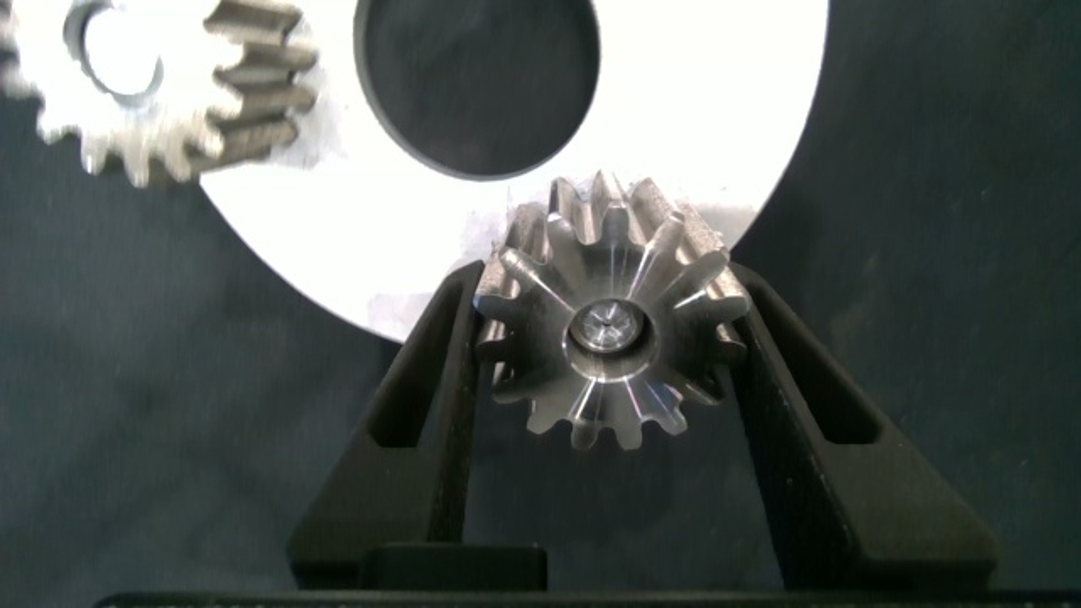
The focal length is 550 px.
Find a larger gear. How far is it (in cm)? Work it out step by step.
Location: (610, 301)
Edges: (561, 420), (670, 202)
Apparent span = sqrt((670 - 561)^2 + (420 - 202)^2) = 244 px
Real span: about 4.5 cm
Distance = focal length * real span / apparent span = 550 * 4.5 / 244 = 10.1 cm
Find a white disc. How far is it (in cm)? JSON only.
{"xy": [362, 222], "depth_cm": 12.8}
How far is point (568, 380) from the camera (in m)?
0.102
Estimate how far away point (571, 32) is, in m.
0.114
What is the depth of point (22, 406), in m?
0.160
